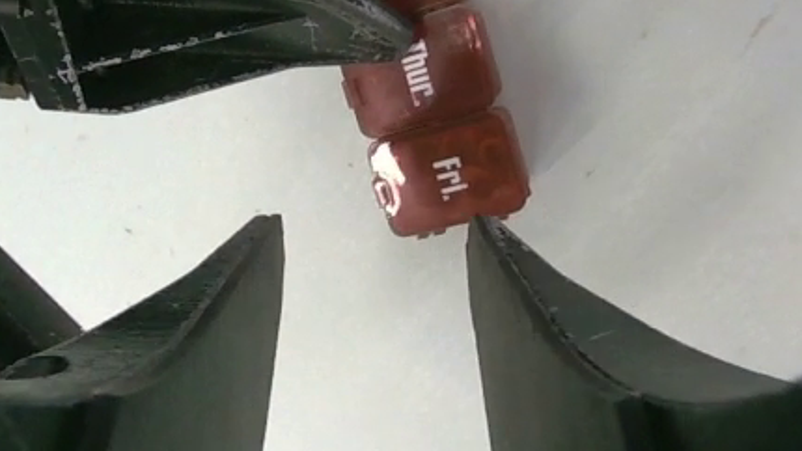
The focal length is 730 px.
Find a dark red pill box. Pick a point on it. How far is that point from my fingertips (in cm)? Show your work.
Where the fingertips would meet: at (373, 229), depth ~ 14.9 cm
Dark red pill box: at (452, 174), depth ~ 19.6 cm
Ahead = object depth - fingertip depth = 19.6 - 14.9 = 4.7 cm
Right of the fingertips ~ 2.1 cm
Down from the fingertips ~ -0.9 cm
Straight-line distance = sqrt(ahead**2 + right**2 + down**2) = sqrt(4.7**2 + 2.1**2 + (-0.9)**2) = 5.2 cm
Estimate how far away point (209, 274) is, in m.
0.11
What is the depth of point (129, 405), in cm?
6.1
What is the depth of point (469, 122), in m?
0.19
